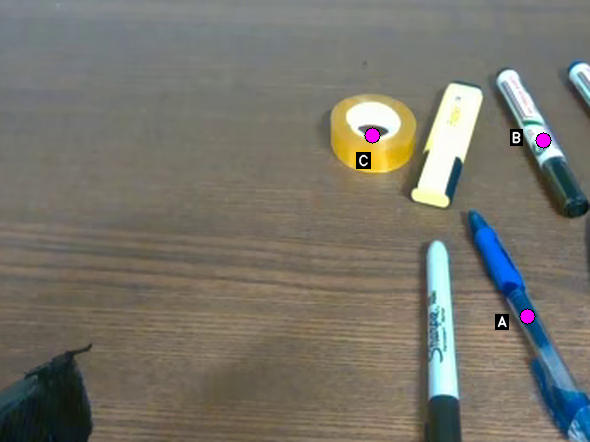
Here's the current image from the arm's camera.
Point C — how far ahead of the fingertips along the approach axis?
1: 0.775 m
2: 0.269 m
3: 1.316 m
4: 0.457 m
2
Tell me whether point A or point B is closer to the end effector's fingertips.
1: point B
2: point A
2
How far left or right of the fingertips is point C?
right by 0.006 m
